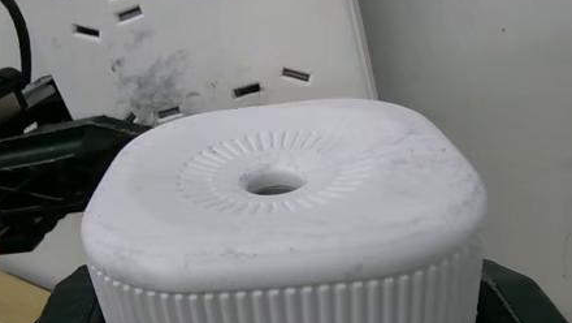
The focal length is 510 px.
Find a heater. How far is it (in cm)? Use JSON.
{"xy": [284, 289], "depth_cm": 5.9}
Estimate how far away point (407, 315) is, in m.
0.061
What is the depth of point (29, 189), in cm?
17.0
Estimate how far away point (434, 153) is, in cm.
7.5
